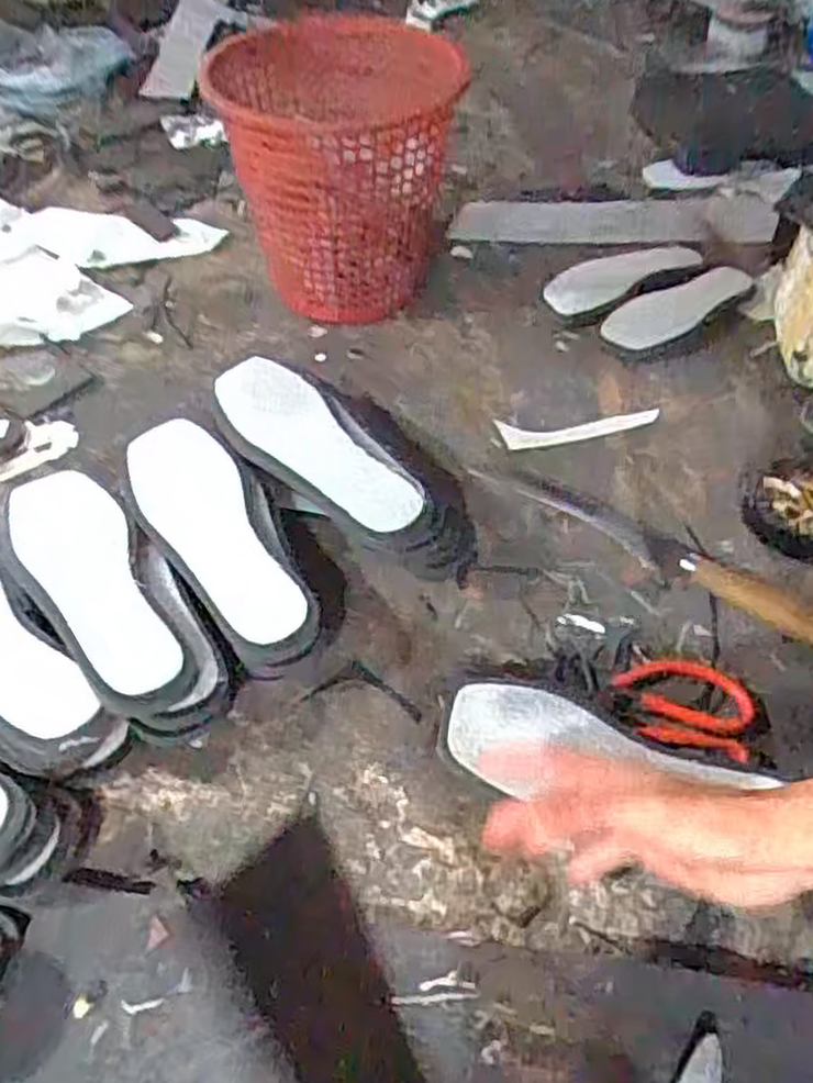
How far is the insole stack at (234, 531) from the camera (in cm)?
68.8
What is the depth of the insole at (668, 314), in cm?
94.7
